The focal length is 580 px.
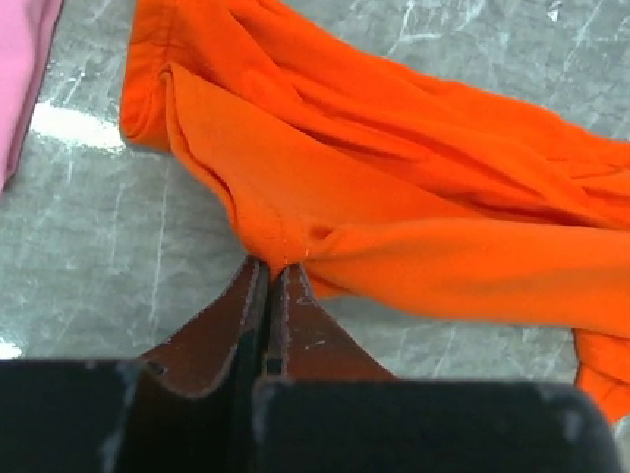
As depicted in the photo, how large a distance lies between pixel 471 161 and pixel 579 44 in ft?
0.464

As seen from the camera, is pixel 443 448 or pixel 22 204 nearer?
pixel 443 448

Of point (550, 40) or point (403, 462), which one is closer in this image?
point (403, 462)

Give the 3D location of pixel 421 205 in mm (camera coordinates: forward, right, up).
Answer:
(318, 58, 17)

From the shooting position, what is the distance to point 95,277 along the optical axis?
279mm

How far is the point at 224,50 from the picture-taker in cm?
27.4

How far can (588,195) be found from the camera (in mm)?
369

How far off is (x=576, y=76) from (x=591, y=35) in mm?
33

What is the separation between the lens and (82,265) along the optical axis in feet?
0.909

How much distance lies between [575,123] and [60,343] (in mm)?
345

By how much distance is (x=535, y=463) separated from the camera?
0.032m

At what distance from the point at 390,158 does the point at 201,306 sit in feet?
0.432

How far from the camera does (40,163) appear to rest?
0.268 m

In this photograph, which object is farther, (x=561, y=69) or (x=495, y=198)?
(x=561, y=69)

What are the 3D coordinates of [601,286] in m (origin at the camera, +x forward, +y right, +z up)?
(0.339, 0.166, -0.029)

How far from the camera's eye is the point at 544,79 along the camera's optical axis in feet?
1.242

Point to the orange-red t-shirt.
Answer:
(419, 210)

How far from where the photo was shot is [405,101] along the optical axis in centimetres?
32.2
